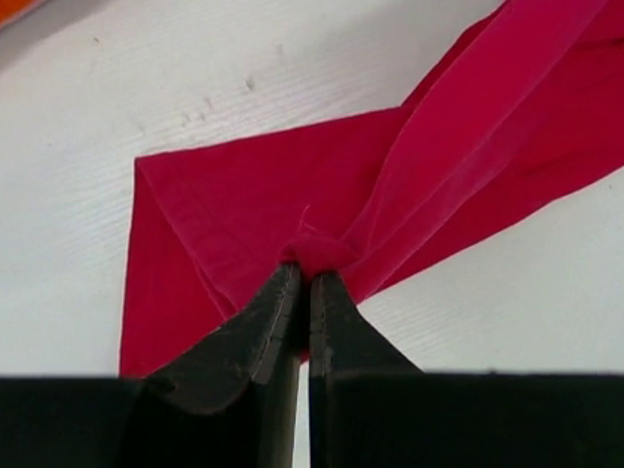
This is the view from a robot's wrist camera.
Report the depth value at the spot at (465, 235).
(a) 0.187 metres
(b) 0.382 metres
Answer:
(b) 0.382 metres
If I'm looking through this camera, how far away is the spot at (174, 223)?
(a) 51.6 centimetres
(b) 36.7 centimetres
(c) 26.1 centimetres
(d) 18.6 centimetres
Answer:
(b) 36.7 centimetres
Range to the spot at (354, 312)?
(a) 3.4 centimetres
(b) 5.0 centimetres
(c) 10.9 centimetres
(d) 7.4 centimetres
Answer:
(c) 10.9 centimetres
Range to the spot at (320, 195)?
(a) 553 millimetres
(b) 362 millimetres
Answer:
(b) 362 millimetres
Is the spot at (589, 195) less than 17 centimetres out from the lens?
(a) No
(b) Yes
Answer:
(a) No
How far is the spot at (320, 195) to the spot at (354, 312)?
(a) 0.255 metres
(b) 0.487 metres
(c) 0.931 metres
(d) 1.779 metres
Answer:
(a) 0.255 metres
